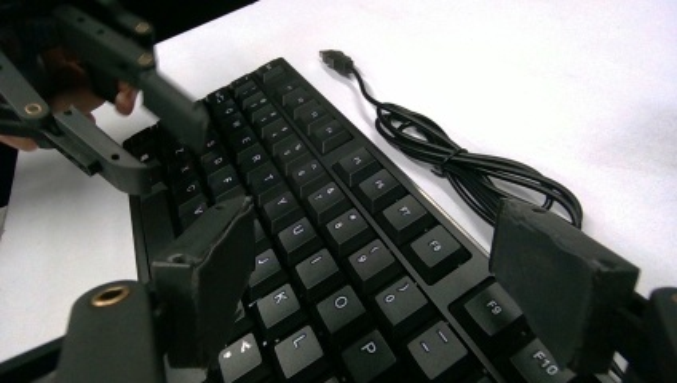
The image puts the spot at column 350, row 171 at a depth of 16 centimeters.
Seen from the camera, the function keys @ column 479, row 315 lie at a depth of 11 centimeters.
Of the keyboard @ column 320, row 216 and the spot at column 384, row 94, the one sitting further away is the spot at column 384, row 94.
From the function keys @ column 479, row 315 to the USB plug @ column 336, row 61 it is 20 centimeters.
In this image, the depth of the USB plug @ column 336, row 61 is roughly 25 centimeters.
